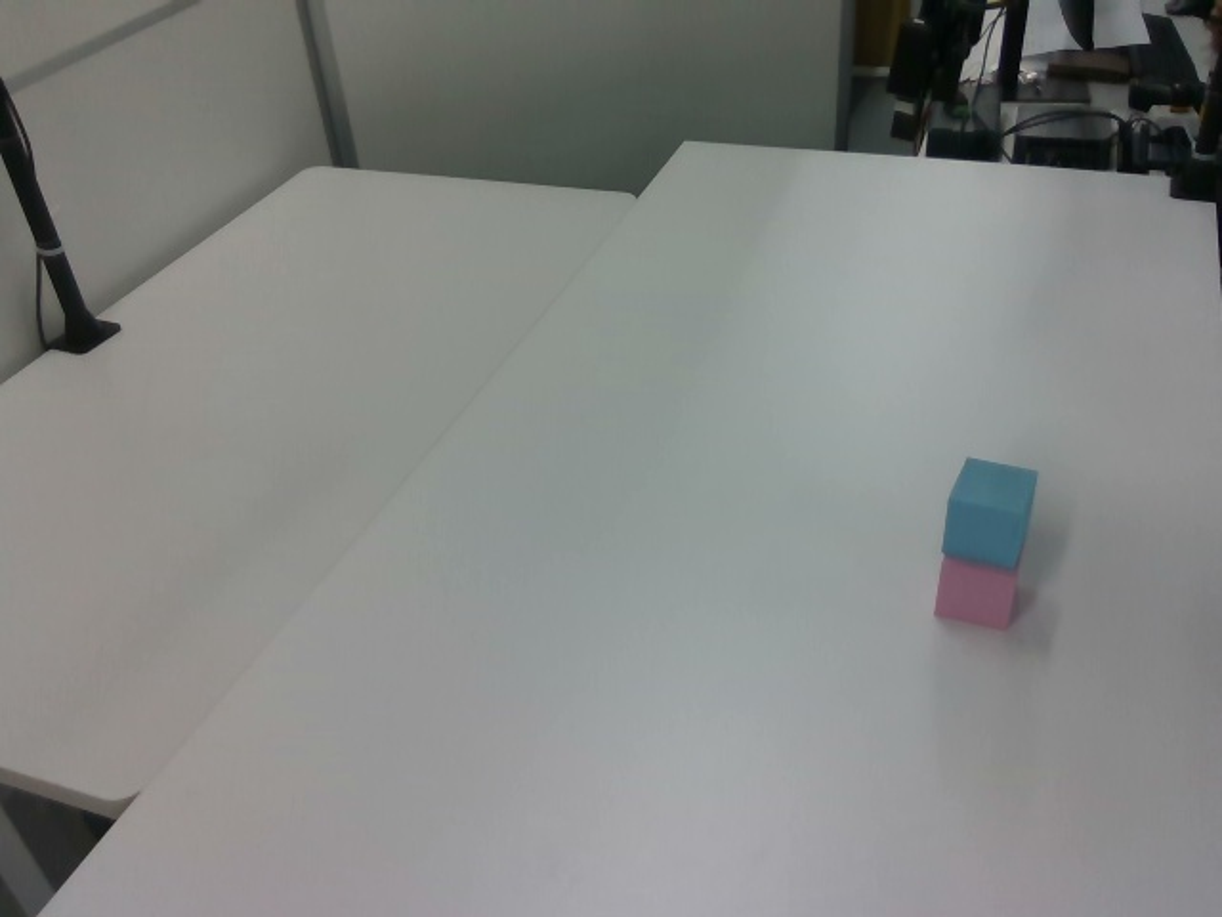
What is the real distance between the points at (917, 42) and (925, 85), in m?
0.043
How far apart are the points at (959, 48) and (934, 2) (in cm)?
9.4
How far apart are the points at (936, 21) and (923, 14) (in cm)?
1.3
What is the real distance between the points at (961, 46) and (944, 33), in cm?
7.0
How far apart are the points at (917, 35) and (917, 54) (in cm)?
1.4
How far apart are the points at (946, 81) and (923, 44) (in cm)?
13.4
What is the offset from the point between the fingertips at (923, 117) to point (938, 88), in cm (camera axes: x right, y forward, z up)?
2.0, 2.3, 3.2
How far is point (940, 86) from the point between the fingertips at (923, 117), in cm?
4.5
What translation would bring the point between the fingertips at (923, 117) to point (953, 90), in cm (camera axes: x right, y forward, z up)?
3.2, 1.7, 2.9
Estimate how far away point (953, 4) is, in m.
0.928
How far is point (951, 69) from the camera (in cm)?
102.4
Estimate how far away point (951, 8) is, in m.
0.929
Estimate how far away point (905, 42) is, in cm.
91.7
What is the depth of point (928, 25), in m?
0.906
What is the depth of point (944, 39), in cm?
94.2
